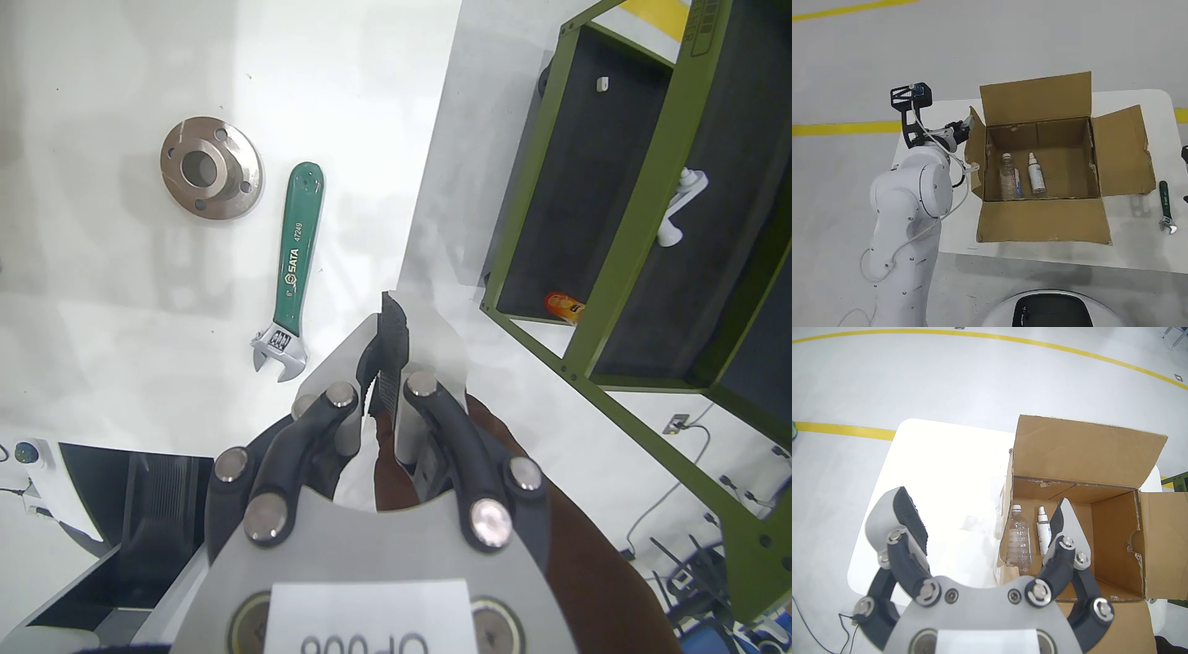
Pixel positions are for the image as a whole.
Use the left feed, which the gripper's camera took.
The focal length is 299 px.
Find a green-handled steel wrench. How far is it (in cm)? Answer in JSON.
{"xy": [297, 247], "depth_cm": 19.3}
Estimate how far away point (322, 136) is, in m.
0.177
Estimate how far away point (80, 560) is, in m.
1.095
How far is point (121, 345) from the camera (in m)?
0.215
